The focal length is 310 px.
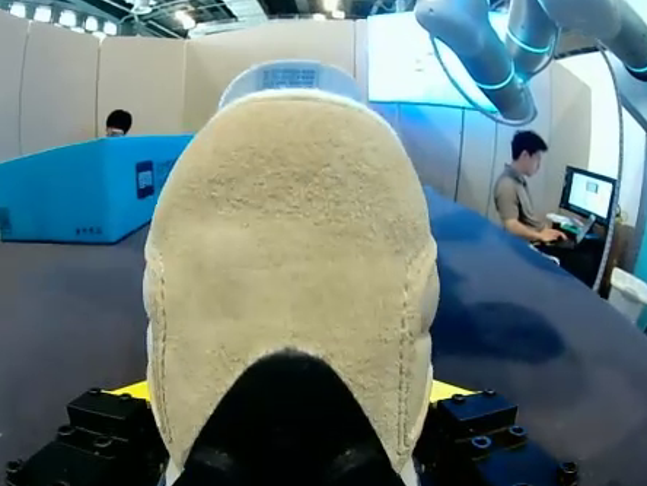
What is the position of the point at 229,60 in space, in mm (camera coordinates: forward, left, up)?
(2177, 746, 1544)

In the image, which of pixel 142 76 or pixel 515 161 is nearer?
pixel 515 161

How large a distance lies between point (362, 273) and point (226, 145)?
0.041 meters

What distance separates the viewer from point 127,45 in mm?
1758

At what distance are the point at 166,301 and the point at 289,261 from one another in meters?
0.030

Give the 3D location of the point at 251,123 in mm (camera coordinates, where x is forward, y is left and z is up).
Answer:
(65, 16, 27)

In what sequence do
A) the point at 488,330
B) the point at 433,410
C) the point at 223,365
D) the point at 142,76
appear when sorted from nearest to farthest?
the point at 223,365
the point at 433,410
the point at 488,330
the point at 142,76

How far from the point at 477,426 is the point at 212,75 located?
9.236ft

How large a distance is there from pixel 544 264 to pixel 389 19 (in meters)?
1.987

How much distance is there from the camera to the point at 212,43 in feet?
7.044

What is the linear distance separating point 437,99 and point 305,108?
6.331ft

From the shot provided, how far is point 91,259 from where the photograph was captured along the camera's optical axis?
290 millimetres

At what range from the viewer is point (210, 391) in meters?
0.060

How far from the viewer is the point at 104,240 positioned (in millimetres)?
333

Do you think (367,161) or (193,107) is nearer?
(367,161)

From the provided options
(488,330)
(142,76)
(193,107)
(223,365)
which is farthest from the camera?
(193,107)

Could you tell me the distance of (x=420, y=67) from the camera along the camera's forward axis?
1642 mm

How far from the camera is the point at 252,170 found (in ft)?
0.212

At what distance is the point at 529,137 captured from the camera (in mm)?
1585

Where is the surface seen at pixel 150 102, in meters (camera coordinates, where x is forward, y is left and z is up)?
(2.120, 1.423, 1.215)

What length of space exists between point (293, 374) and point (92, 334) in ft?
0.637

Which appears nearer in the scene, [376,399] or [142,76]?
[376,399]

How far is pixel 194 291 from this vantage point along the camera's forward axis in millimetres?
63
